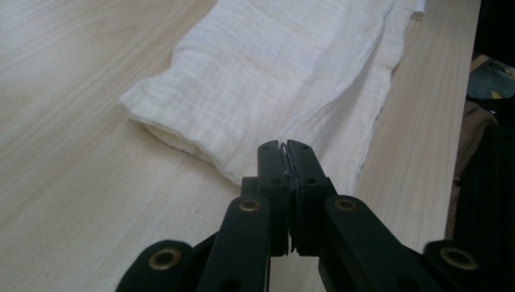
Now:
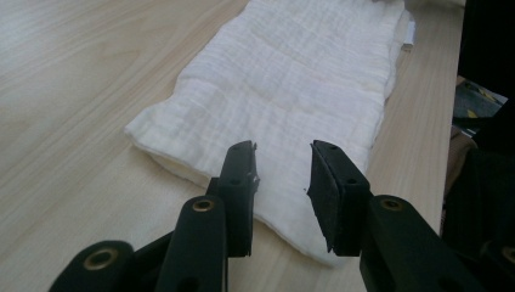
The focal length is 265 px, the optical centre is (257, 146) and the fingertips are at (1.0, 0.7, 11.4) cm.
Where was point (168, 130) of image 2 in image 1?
[160, 100]
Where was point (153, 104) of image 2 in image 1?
[148, 76]
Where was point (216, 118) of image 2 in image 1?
[210, 89]
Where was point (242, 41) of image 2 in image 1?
[239, 13]
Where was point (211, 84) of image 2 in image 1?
[206, 55]
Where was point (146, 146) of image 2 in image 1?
[138, 116]
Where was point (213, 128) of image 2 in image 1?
[206, 98]
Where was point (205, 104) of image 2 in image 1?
[199, 74]
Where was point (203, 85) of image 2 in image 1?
[197, 56]
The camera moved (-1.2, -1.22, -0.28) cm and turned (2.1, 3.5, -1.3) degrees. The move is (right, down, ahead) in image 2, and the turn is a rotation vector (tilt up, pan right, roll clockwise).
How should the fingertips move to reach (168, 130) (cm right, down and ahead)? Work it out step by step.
In image 1: (160, 100)
Lens distortion: small
Without the rotation = (160, 100) rotated by (-2.1, -3.5, 1.3) degrees = (143, 107)
Parallax in x = 143 − 168 = -25 px
Pixels from centre = 143 − 257 = -114 px
Depth = (focal length × move right − pixels from centre × move ahead) ÷ parallax = (265 × (-1.2) − (-114) × (-0.28)) ÷ (-25) = (-318 − 31.92) ÷ (-25) = -349.92 ÷ (-25) = 14.0 cm
Right of the camera = (x − centre x) × depth ÷ focal length = (168 − 257) × 14.0 ÷ 265 = -4.7 cm
Down from the camera = (y − centre y) × depth ÷ focal length = (130 − 146) × 14.0 ÷ 265 = -0.8 cm
From the fingertips = (right, down, depth) − fingertips = (-4.7, -0.8, 14.0) − (1.0, 0.7, 11.4) = (-5.7, -1.5, 2.6) cm
Would the fingertips close on that exact spot? no
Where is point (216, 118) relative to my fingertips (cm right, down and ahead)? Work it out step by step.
In image 1: (210, 89)
Lens distortion: small
Without the rotation = (210, 89) rotated by (-2.1, -3.5, 1.3) degrees = (195, 97)
Parallax in x = 195 − 216 = -21 px
Pixels from centre = 195 − 257 = -62 px
Depth = (focal length × move right − pixels from centre × move ahead) ÷ parallax = (265 × (-1.2) − (-62) × (-0.28)) ÷ (-21) = (-318 − 17.36) ÷ (-21) = -335.36 ÷ (-21) = 16.0 cm
Right of the camera = (x − centre x) × depth ÷ focal length = (216 − 257) × 16.0 ÷ 265 = -2.5 cm
Down from the camera = (y − centre y) × depth ÷ focal length = (118 − 146) × 16.0 ÷ 265 = -1.7 cm
From the fingertips = (right, down, depth) − fingertips = (-2.5, -1.7, 16.0) − (1.0, 0.7, 11.4) = (-3.5, -2.4, 4.6) cm
Would the fingertips close on that exact spot? no
